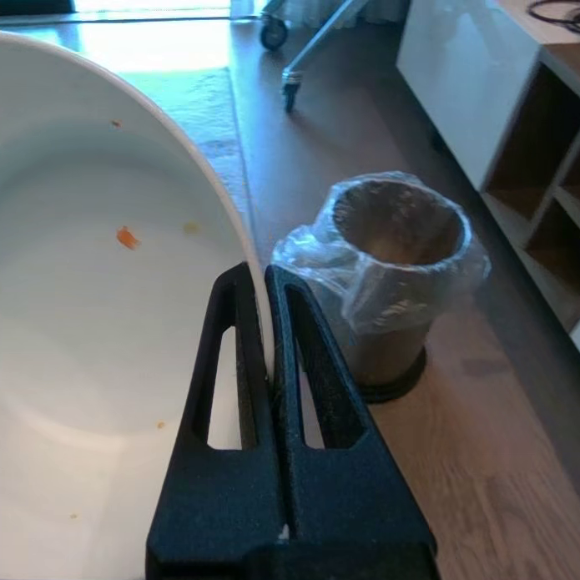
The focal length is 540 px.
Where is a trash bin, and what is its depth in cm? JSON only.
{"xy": [376, 293], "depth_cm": 69.4}
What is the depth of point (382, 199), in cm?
84.0
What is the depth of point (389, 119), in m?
1.547
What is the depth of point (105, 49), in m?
1.885
